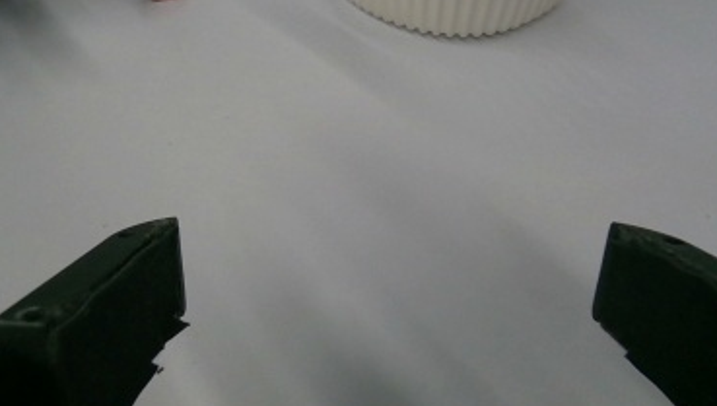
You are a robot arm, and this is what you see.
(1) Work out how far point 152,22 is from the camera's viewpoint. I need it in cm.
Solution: About 25.1 cm.
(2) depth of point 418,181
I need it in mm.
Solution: About 177 mm.
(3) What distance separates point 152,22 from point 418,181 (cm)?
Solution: About 19.6 cm.
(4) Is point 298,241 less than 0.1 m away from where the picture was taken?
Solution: No.
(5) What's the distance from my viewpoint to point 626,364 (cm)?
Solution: About 13.4 cm.
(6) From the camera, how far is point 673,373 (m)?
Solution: About 0.074 m.
